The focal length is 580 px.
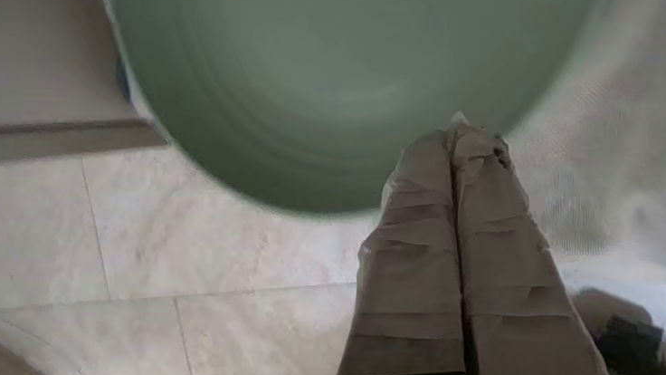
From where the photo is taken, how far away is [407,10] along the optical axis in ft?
0.616

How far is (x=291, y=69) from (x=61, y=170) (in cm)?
111.9

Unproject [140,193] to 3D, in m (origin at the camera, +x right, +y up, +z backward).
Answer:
(-0.332, -0.009, -1.077)

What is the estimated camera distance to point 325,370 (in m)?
0.898

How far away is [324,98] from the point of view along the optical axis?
211mm

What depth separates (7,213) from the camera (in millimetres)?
1343

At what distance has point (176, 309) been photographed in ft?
3.499

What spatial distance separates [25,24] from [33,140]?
53 millimetres

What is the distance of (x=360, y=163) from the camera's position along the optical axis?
202 mm

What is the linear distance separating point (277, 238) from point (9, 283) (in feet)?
2.604

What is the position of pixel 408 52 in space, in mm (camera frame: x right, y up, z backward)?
(26, 44, -191)

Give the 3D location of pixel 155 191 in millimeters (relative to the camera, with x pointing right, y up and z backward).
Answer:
(-301, -6, -1054)

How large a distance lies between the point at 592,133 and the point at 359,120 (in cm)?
7.8

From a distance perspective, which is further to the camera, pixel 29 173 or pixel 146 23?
pixel 29 173

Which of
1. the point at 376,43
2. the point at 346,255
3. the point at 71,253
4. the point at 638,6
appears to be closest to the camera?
the point at 638,6

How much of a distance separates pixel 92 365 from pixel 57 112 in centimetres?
108.7

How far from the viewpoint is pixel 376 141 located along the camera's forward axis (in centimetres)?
20.1

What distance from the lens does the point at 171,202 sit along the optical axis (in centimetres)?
103.3

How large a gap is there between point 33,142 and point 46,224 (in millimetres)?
1077

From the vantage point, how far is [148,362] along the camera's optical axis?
113.6 centimetres

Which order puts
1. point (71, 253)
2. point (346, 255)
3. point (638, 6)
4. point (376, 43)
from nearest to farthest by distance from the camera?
point (638, 6) → point (376, 43) → point (346, 255) → point (71, 253)

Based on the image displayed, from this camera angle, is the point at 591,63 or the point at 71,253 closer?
the point at 591,63

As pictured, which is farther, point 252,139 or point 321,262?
point 321,262
